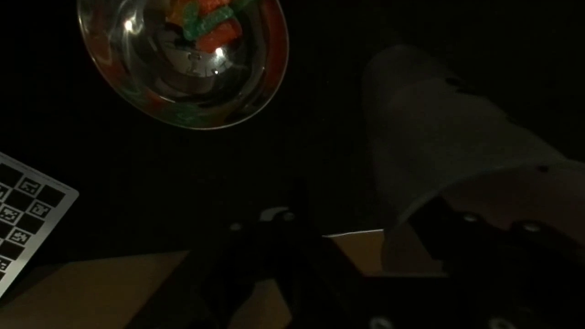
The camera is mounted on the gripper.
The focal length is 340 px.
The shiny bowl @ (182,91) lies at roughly 23.3 cm from the camera.
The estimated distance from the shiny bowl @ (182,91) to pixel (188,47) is 3.1 cm.
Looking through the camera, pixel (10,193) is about 33.9 cm away.
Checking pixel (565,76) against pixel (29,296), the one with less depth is pixel (565,76).
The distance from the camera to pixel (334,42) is 26.2 cm.
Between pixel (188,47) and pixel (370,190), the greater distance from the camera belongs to pixel (370,190).
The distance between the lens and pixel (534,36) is 26.0 cm.
